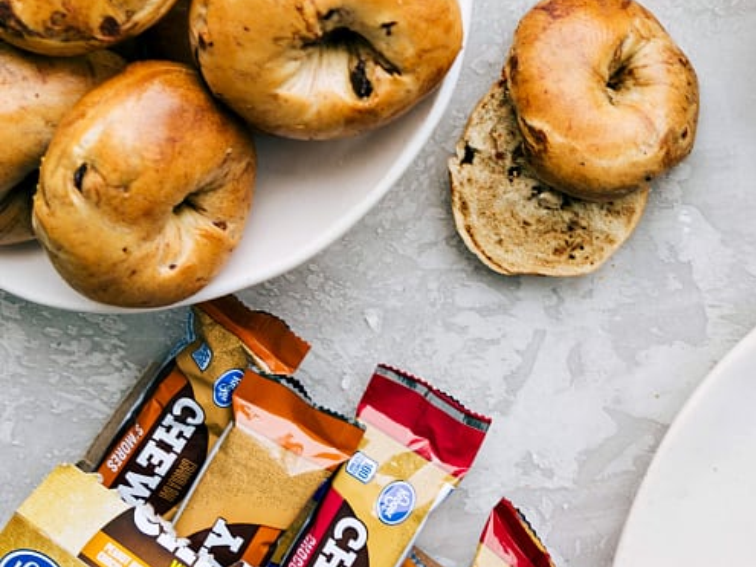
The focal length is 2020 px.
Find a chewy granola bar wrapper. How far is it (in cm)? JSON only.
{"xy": [382, 502], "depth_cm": 63.7}
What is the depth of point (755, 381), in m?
0.663
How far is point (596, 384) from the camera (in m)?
0.681
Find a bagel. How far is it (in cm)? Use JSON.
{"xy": [324, 23], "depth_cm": 56.4}
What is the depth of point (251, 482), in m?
0.635
